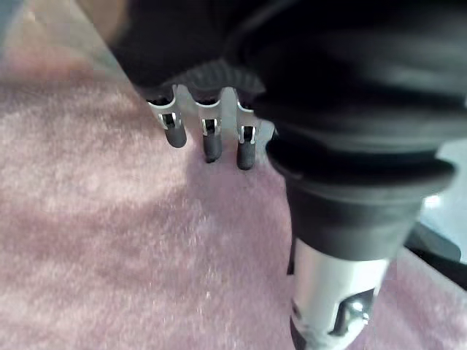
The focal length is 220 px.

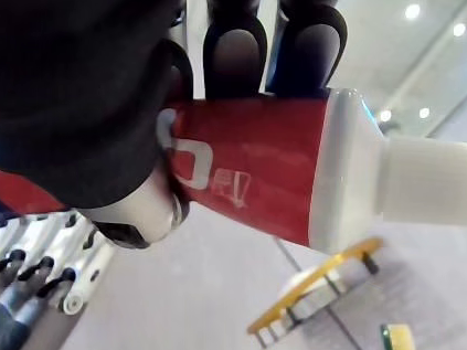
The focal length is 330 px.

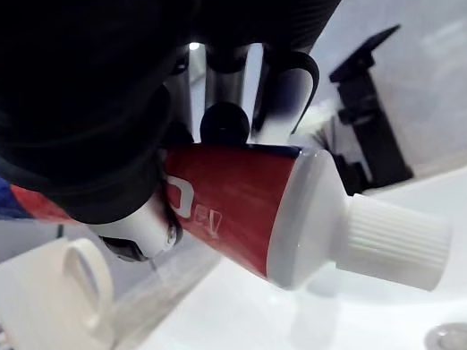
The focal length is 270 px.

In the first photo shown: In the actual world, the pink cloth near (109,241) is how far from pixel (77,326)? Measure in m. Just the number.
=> 0.049
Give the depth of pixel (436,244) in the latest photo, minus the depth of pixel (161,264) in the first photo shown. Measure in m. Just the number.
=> -0.074
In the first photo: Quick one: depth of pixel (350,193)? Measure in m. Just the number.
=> 0.063
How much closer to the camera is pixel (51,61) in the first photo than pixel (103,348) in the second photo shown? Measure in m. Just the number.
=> 0.701
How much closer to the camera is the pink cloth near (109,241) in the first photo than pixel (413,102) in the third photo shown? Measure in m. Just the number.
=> 0.256
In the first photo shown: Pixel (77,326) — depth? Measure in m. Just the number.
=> 0.127
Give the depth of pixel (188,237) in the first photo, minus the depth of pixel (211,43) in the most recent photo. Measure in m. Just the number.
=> 0.078
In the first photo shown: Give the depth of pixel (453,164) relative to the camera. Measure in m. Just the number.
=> 0.069
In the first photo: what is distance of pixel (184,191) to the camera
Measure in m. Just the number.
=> 0.170
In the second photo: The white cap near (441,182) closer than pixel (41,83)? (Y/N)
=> N
